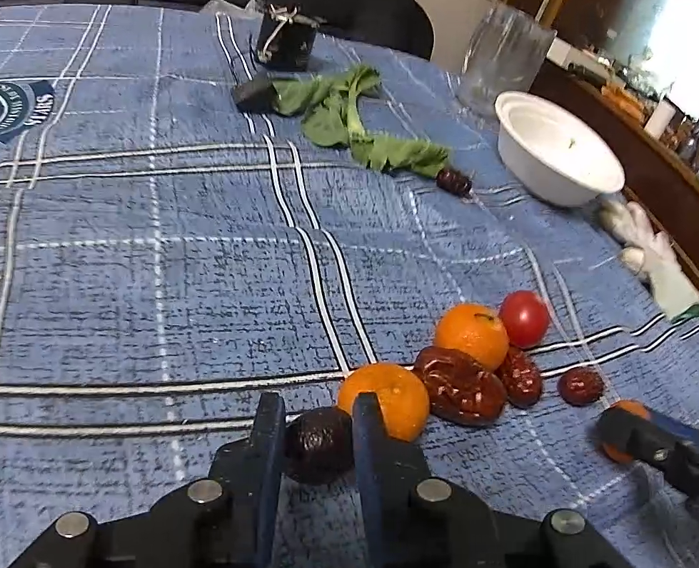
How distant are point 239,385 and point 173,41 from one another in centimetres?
39.5

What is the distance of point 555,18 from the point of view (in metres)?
0.942

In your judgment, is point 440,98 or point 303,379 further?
point 440,98

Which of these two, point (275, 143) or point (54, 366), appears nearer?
point (54, 366)

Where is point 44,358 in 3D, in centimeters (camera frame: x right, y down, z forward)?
(-11.0, 2.7, 13.0)

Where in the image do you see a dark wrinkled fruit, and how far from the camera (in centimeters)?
[318,446], 11.7 centimeters

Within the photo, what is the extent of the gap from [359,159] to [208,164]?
0.111 metres

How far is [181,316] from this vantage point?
0.549 feet

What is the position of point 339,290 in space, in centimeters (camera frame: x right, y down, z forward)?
(-0.5, 0.3, 20.5)

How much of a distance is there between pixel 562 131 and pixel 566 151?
24 millimetres

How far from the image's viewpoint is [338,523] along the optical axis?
5.18 inches

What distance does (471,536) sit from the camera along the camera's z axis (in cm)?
6.6

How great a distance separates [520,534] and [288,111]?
32.1cm

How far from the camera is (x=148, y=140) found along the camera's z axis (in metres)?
0.240

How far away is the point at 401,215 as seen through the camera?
26.5cm

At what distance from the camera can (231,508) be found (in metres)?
0.075

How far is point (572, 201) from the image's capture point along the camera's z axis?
0.365 meters

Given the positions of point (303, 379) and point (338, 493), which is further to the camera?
point (303, 379)
